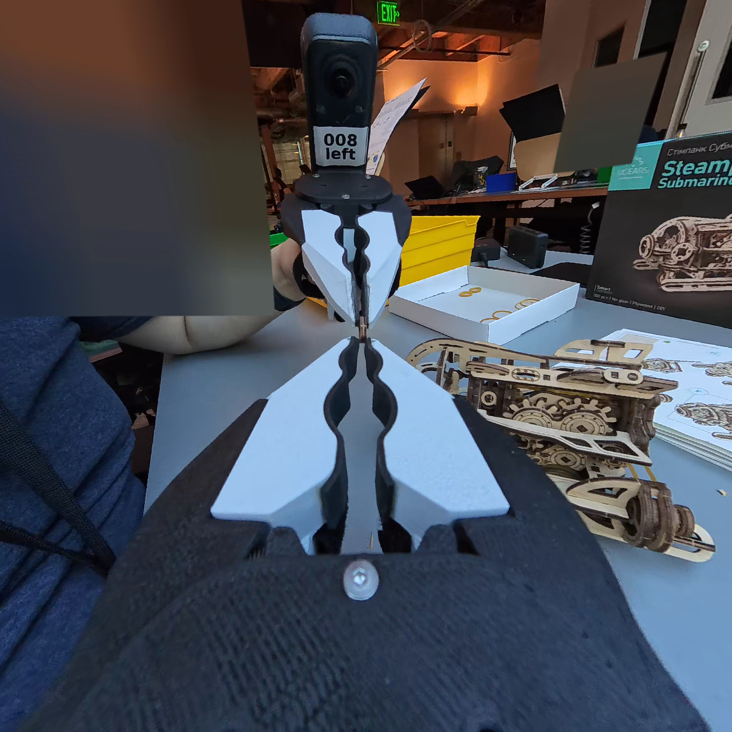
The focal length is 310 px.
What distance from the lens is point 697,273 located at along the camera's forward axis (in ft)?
1.037

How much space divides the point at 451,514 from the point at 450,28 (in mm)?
7238

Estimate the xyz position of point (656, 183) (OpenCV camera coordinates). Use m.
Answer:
(0.299, -0.188, 0.316)

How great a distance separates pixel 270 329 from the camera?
1.600 ft

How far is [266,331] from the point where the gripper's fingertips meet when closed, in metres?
0.364

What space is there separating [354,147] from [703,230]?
34.8 cm

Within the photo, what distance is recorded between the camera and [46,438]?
0.626ft

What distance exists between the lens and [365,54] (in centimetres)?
17.7

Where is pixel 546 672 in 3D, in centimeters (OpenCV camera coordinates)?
(2.4, 4.1, 4.1)

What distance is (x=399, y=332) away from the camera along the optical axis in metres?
0.412

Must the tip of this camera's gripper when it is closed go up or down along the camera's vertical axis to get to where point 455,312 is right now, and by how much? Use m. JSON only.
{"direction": "up", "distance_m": 0.063}

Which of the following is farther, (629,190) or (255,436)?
(629,190)

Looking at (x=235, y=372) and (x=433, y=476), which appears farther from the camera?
(x=235, y=372)

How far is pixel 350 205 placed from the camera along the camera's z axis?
0.219m

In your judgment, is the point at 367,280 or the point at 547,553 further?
the point at 367,280

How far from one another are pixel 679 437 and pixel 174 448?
1.250ft

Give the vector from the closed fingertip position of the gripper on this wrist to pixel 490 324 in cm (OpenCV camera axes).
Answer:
(13.2, -3.0, 16.8)

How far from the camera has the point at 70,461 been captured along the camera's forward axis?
19.9 cm

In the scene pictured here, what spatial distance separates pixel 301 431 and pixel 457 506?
1.69 inches

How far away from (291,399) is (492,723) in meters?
0.077

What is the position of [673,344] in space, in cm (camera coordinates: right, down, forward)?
(28.8, -2.0, 28.8)

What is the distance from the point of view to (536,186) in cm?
191.9

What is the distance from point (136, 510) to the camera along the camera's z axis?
0.224 m

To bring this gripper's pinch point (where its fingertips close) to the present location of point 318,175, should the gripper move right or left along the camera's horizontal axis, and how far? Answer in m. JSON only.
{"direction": "left", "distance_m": 0.035}

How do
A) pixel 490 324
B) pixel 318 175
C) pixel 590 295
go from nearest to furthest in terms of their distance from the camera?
1. pixel 318 175
2. pixel 490 324
3. pixel 590 295

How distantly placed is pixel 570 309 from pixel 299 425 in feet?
1.405

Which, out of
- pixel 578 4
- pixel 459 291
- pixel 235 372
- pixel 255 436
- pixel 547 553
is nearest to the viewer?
pixel 547 553
